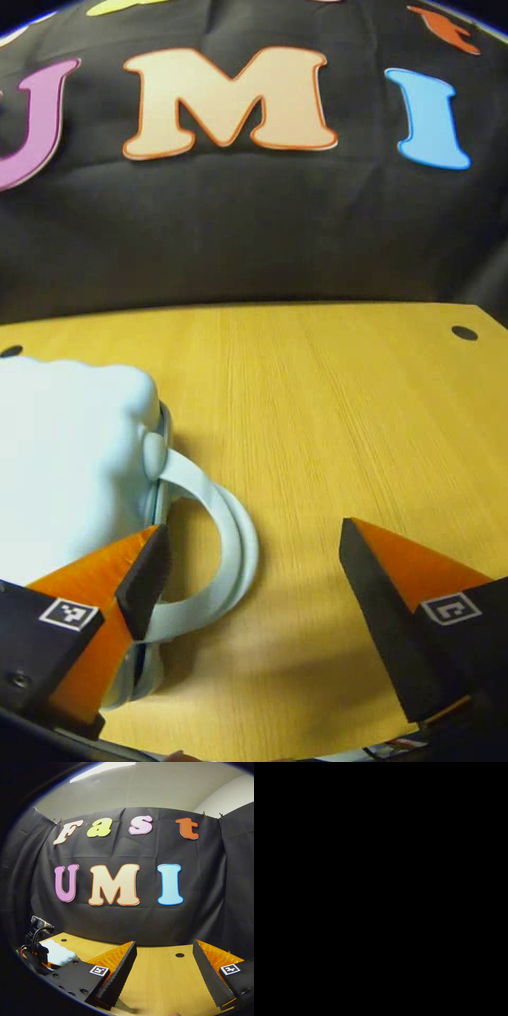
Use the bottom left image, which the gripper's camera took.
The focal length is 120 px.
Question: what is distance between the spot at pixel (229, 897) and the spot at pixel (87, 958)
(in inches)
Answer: around 44.3 in

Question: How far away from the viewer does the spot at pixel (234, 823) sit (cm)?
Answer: around 47.5 cm

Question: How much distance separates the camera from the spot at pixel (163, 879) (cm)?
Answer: around 72.7 cm

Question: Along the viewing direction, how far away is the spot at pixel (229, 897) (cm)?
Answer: around 58.5 cm

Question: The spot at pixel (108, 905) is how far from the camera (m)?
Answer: around 0.767 m

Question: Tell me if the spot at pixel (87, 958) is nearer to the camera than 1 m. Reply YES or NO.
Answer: YES

